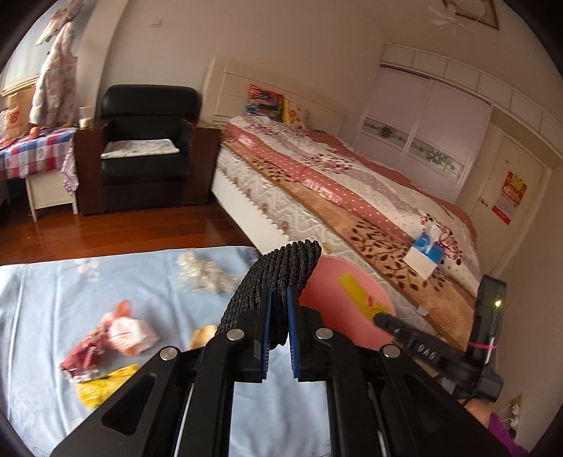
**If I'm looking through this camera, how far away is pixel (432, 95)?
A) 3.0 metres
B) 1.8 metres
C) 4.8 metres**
B) 1.8 metres

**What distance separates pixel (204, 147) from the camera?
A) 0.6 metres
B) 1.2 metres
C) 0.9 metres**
B) 1.2 metres

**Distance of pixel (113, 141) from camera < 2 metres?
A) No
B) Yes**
B) Yes

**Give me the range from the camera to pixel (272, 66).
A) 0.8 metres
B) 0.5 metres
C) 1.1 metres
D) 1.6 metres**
D) 1.6 metres

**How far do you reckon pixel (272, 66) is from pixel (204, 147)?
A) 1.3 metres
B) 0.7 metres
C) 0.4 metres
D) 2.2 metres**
A) 1.3 metres

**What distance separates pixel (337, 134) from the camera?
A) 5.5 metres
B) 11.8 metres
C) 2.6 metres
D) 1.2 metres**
C) 2.6 metres

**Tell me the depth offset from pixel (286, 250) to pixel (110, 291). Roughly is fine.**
0.1 metres

